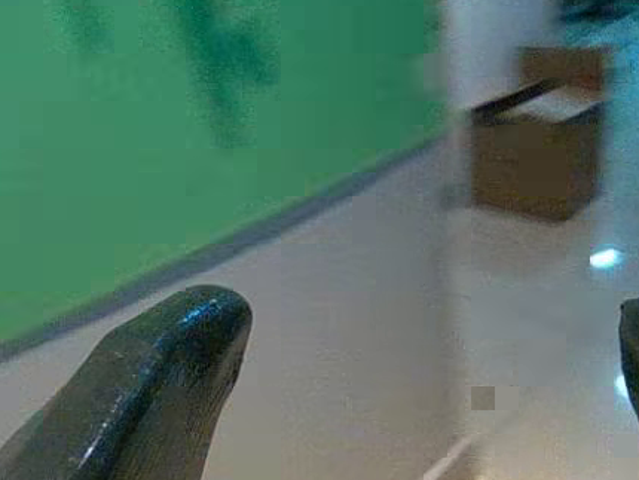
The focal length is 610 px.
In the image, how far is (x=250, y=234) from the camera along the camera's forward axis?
59.7cm

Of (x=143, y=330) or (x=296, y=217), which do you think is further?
(x=296, y=217)

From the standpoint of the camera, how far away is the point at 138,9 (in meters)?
0.48

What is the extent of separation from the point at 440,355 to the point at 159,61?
1.888ft

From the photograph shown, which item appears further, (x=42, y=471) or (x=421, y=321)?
(x=421, y=321)

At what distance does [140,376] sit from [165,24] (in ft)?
1.53

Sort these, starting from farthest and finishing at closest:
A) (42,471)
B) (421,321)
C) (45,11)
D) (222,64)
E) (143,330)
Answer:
(421,321)
(222,64)
(45,11)
(143,330)
(42,471)

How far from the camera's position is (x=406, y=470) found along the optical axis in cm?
88.4

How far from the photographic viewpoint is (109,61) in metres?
0.47

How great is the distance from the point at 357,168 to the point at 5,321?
0.37 meters

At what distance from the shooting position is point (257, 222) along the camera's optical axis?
598 mm

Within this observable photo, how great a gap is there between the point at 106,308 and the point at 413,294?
0.42 metres

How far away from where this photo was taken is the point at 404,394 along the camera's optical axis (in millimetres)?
843

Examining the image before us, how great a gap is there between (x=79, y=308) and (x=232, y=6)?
0.28m

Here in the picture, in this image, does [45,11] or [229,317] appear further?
[45,11]

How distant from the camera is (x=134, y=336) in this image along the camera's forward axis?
0.262 ft

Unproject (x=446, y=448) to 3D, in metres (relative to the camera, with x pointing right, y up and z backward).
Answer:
(0.203, -0.334, -0.935)

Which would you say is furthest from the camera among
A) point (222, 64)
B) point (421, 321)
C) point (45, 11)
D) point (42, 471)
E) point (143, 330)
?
point (421, 321)

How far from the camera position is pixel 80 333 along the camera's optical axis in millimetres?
512

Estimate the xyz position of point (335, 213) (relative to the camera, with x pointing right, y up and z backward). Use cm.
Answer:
(1.8, 2.8, -66.5)

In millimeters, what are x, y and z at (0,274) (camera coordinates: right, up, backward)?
(-231, -26, -464)

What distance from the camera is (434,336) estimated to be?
0.85 m

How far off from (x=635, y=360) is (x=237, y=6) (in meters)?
0.50
